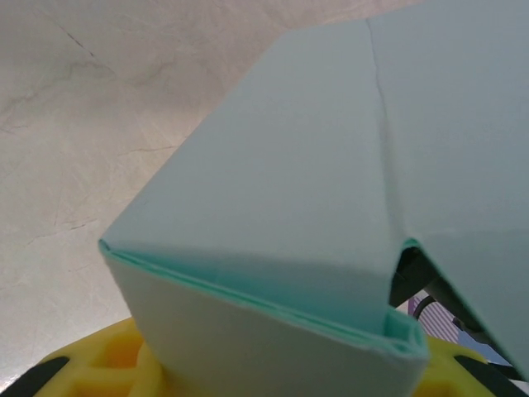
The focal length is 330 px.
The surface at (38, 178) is 0.0 cm above the floor.
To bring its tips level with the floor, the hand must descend 16.5 cm.
